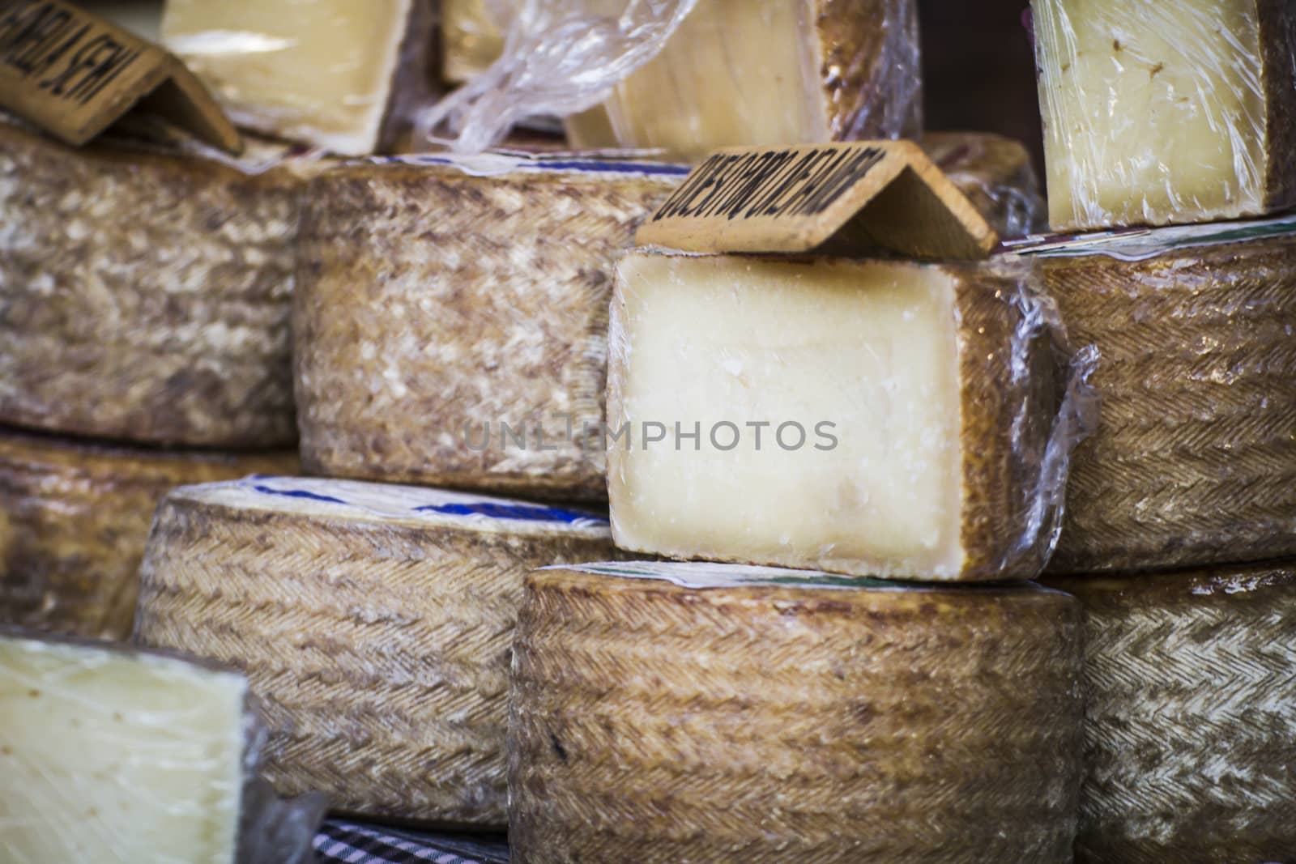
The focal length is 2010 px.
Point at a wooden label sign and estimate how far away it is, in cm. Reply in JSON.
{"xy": [822, 203], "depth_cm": 68.3}
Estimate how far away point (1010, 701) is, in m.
0.715
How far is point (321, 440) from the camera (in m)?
0.899
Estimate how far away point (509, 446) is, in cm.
85.1
